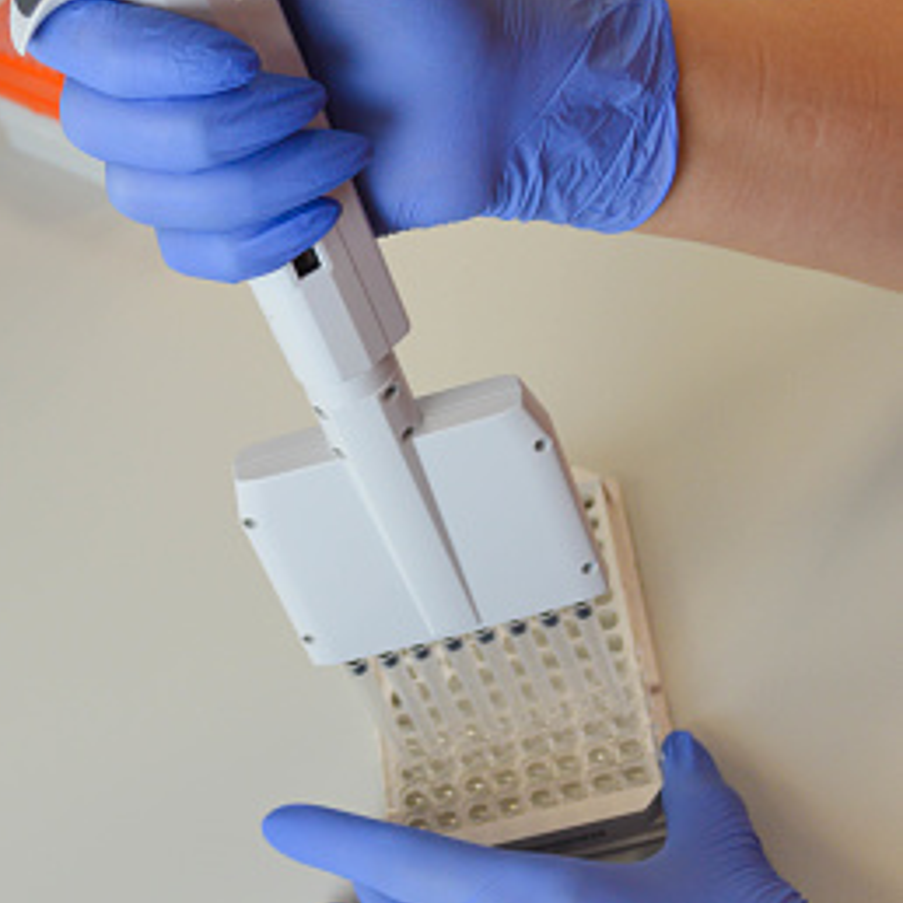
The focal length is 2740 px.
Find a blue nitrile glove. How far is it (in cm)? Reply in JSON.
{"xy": [376, 57], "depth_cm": 63.9}
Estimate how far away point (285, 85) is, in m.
0.593
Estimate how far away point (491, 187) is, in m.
0.662
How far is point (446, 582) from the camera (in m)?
0.650
